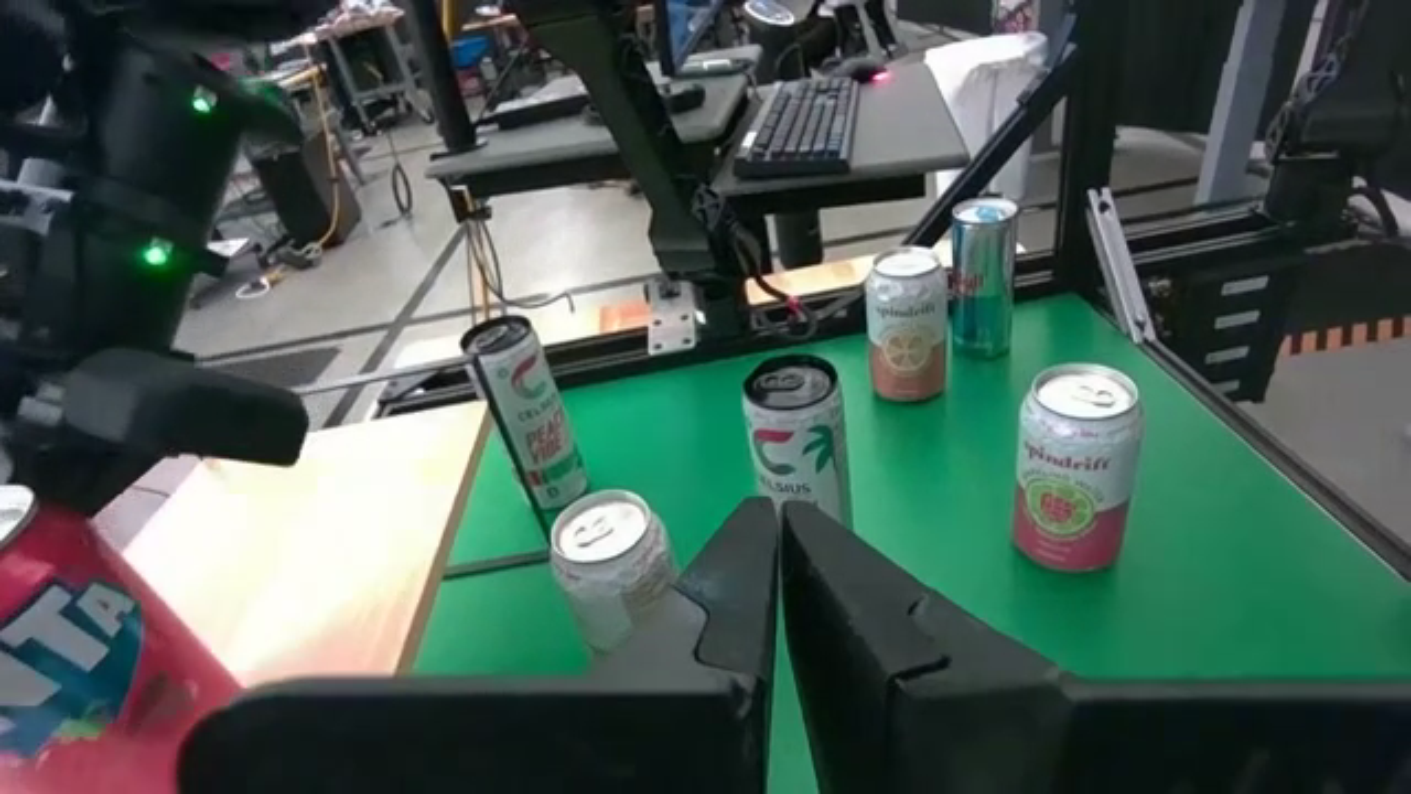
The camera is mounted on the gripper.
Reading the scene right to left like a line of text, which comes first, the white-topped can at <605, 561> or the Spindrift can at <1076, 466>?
the Spindrift can

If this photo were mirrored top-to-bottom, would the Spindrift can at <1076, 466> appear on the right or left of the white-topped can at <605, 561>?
right

